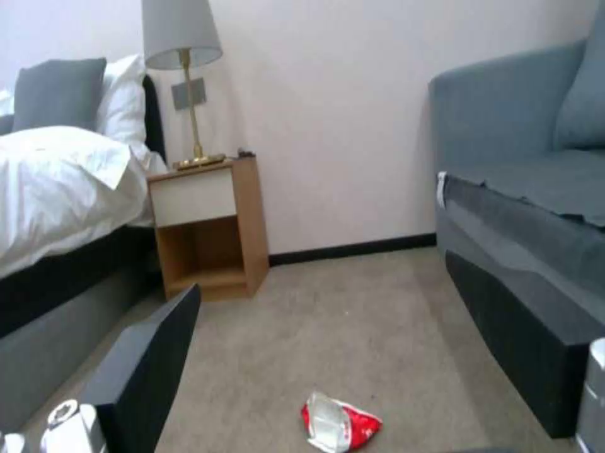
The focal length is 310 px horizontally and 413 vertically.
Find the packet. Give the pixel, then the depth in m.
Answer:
[339,426], 0.596 m

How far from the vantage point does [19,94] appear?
1.277m

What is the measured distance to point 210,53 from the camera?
1295 millimetres

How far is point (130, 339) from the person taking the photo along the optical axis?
9.6 cm

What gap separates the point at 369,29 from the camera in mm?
1332

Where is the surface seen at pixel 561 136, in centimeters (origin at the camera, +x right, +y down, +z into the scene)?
(87.5, -22.3, 102.6)

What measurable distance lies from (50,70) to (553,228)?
5.532 feet

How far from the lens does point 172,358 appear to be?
10.4 cm

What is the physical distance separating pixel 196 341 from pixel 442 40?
1314 millimetres

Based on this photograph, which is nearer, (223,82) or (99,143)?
(99,143)

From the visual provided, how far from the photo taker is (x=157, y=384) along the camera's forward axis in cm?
9.3

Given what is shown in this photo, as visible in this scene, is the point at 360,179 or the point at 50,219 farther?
the point at 360,179

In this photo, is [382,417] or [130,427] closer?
[130,427]

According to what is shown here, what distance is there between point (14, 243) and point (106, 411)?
960 millimetres

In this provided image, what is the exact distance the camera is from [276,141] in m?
1.470

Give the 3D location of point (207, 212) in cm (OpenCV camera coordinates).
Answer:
(-37.8, -3.4, 123.4)

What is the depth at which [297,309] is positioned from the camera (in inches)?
43.68

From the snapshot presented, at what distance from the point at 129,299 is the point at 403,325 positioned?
3.661ft
